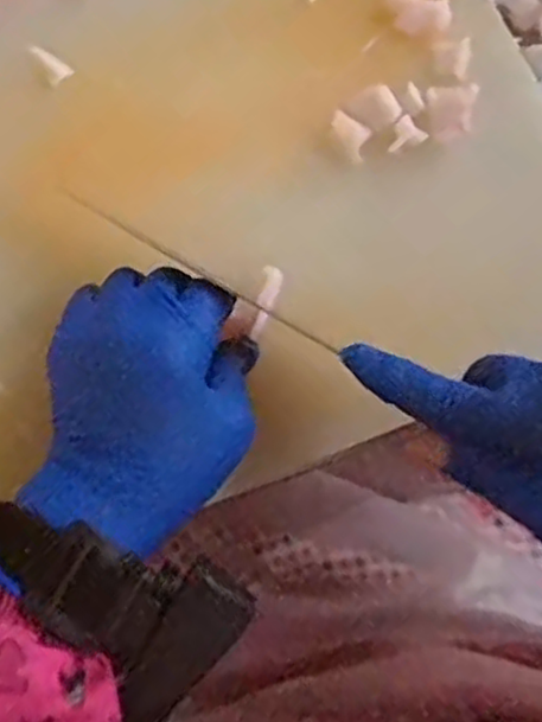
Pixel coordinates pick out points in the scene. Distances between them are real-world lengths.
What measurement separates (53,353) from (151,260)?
0.223 ft

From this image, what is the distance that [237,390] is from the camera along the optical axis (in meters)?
0.329

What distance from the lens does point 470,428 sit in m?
0.303

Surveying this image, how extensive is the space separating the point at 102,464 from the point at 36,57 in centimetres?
21.1

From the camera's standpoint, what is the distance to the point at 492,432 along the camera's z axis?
0.302 m

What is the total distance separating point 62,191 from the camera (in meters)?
0.373

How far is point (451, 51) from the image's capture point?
399 millimetres

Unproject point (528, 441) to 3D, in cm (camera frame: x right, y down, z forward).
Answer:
(8.7, 2.5, 30.0)

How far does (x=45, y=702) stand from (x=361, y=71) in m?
0.310

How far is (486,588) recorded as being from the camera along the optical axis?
0.416 metres

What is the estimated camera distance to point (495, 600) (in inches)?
16.24

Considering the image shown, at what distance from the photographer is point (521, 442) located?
30.0cm

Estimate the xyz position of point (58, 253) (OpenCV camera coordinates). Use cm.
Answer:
(-10.0, -5.2, 36.9)

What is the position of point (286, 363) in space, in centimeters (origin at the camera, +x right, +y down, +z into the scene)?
(0.5, -0.1, 37.3)

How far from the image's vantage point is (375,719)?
35.6cm
